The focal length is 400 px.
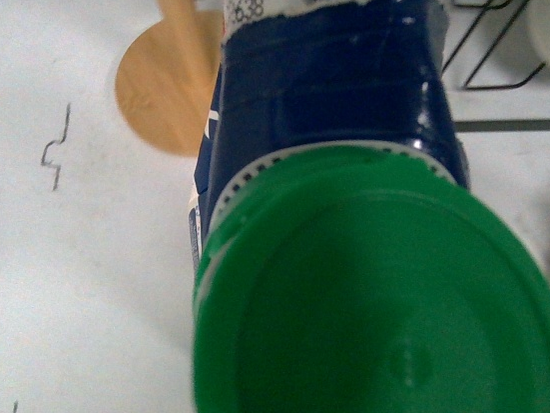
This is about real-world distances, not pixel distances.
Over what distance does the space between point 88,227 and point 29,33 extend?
19.2 cm

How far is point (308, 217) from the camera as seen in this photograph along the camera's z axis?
0.211ft

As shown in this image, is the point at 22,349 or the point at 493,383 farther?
the point at 22,349

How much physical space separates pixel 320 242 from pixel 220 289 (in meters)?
0.018

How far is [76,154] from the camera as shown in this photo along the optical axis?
29.0 centimetres

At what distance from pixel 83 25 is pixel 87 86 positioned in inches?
2.55

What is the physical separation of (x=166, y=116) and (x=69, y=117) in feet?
0.272

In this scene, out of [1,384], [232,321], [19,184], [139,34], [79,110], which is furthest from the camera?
[139,34]

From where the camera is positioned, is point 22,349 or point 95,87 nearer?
point 22,349

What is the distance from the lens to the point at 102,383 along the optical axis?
235 millimetres

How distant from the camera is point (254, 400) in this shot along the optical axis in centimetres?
6.0

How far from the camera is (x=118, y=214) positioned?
0.273 m

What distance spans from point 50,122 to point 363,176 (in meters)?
0.306

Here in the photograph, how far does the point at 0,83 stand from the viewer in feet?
1.029

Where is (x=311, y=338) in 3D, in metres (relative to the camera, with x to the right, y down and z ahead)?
(0.006, 0.021, 0.064)

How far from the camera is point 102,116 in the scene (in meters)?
0.302

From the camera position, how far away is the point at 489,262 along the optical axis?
0.069 metres

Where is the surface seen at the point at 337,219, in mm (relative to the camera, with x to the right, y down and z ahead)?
(10, 2, 65)

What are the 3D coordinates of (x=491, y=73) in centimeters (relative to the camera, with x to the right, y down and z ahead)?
(16.0, -9.8, 30.0)

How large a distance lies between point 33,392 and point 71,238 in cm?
9.7

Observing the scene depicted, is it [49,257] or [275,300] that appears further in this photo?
[49,257]

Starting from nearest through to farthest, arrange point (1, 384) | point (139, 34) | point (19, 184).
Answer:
point (1, 384)
point (19, 184)
point (139, 34)

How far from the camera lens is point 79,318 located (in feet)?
0.814
